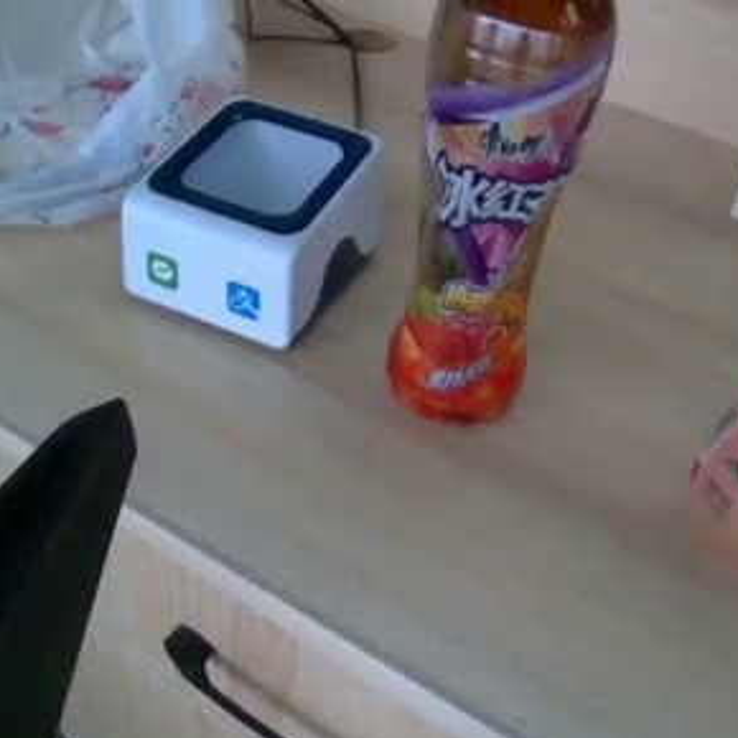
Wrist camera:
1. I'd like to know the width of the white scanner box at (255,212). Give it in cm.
11.7 cm.
